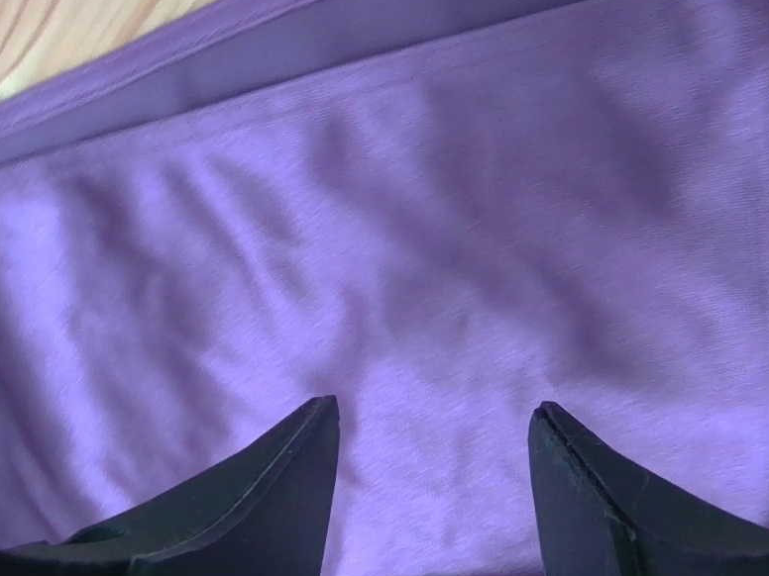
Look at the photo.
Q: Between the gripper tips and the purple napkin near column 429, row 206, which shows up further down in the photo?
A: the gripper tips
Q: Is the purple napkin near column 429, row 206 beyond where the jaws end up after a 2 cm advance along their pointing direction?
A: yes
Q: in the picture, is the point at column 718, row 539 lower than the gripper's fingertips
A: yes
